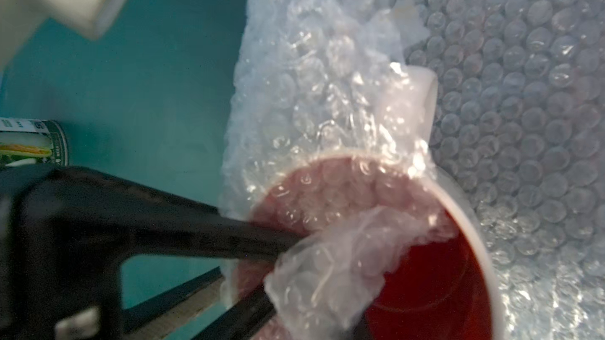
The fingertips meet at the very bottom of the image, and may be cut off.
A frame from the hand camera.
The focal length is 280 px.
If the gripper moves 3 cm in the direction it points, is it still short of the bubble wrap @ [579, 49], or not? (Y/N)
Y
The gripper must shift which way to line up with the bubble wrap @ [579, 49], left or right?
right
